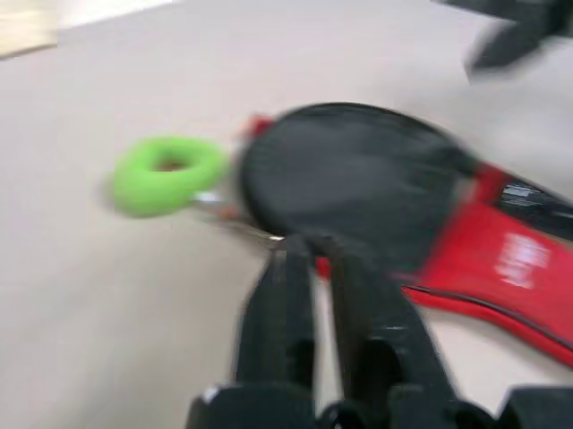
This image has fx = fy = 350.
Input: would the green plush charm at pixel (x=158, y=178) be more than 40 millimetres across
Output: Yes.
